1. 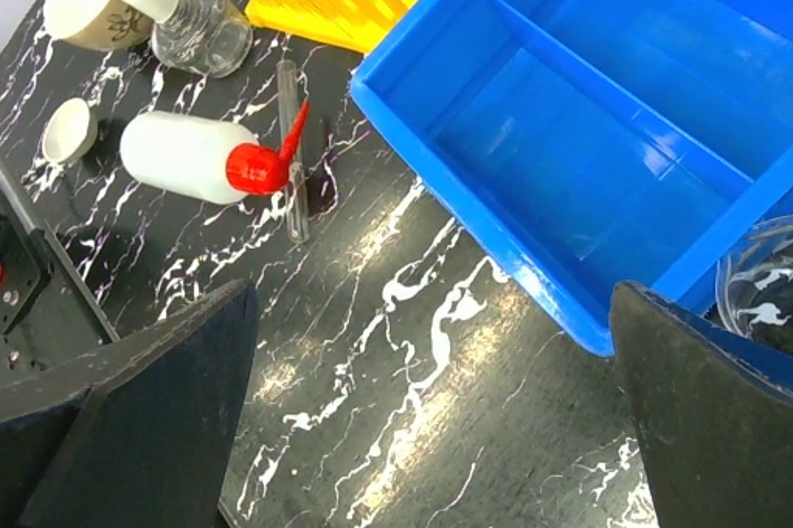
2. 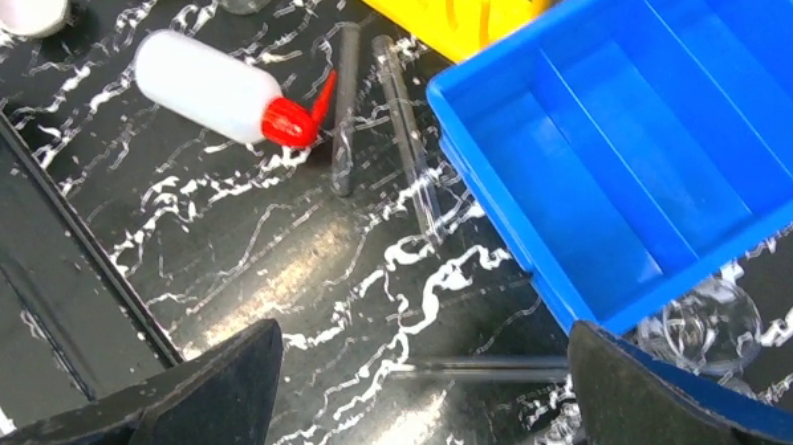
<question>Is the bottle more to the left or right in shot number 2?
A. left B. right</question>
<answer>A.</answer>
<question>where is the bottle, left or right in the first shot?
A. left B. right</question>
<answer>A.</answer>
